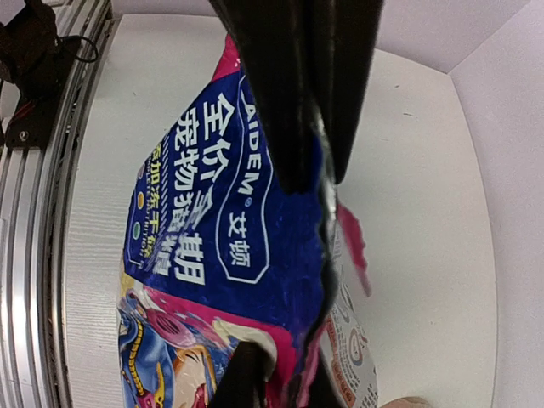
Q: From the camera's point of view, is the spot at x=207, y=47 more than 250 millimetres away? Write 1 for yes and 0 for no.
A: 1
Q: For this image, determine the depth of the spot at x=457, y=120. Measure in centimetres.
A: around 51.2 centimetres
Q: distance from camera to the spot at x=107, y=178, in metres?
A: around 0.328 metres
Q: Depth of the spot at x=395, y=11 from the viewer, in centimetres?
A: around 42.4 centimetres
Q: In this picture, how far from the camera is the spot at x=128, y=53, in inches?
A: around 14.9 inches
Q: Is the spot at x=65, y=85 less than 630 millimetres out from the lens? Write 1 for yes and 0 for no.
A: 1
